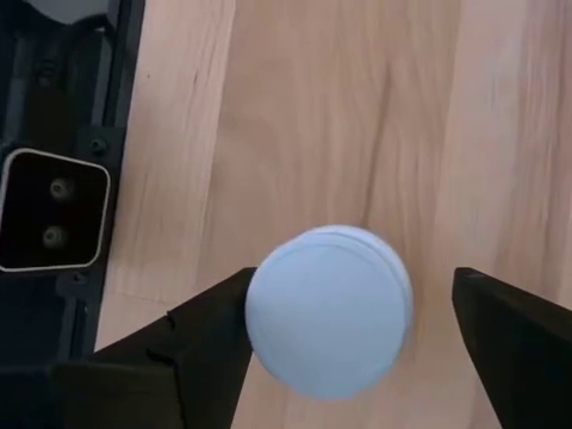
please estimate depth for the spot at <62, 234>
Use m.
0.150
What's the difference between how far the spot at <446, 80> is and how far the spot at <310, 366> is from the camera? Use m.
0.059
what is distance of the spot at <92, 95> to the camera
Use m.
0.178
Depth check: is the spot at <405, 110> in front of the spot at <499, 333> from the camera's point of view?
Nope
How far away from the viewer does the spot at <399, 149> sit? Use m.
0.145
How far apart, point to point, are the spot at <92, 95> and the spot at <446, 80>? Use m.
0.151
